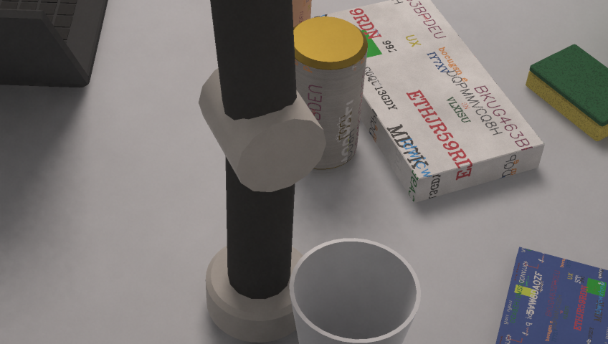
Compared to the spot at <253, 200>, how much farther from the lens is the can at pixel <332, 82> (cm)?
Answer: 14.3 cm
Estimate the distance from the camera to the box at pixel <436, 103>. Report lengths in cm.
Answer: 94.7 cm
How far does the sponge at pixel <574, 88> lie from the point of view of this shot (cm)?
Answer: 97.5 cm
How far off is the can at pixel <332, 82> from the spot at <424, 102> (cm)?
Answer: 13.1 cm
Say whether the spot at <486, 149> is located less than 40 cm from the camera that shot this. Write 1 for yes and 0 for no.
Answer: 0
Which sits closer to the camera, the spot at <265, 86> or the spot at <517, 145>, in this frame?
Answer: the spot at <265, 86>
